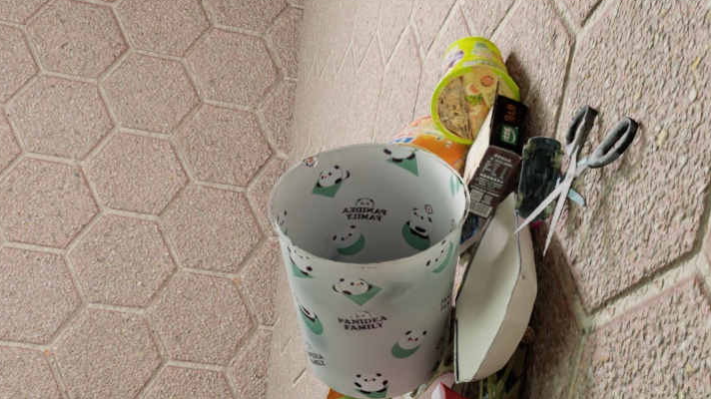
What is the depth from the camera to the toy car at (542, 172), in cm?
96.8
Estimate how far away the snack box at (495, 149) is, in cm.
110.0
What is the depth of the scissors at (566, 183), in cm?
90.2
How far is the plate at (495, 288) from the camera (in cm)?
101.4
